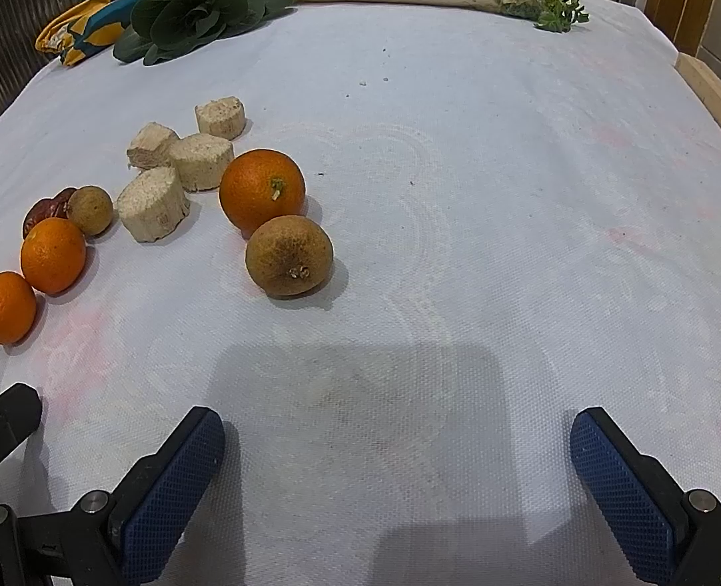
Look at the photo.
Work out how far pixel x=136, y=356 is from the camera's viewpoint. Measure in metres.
Around 0.132m
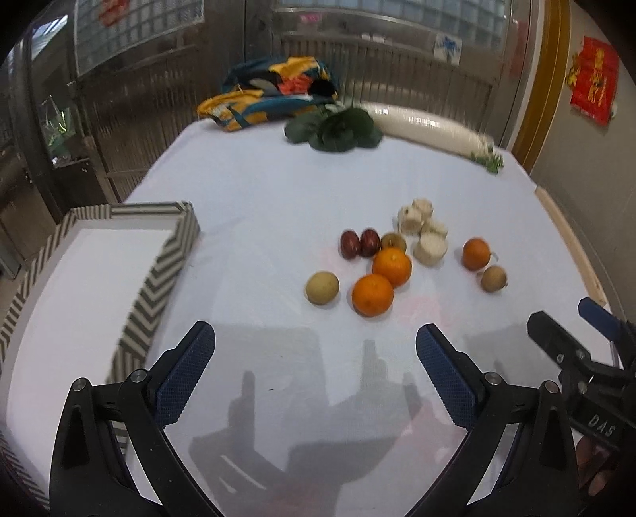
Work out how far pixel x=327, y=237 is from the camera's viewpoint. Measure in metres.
Around 0.239m
